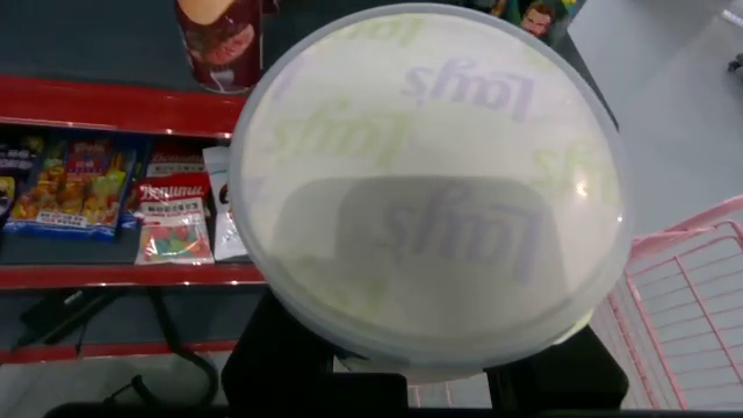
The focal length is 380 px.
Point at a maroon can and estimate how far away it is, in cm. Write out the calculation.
Position in the image: (221, 22)
Endpoints: (185, 47), (260, 47)
Span in pixels = 260 - 185 = 75 px
Real span ≈ 5.9 cm
Depth = focal length * real span / span in pixels = 380 * 5.9 / 75 = 29.9 cm
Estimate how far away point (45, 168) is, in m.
0.676
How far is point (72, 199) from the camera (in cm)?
66.2
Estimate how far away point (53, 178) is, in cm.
67.1
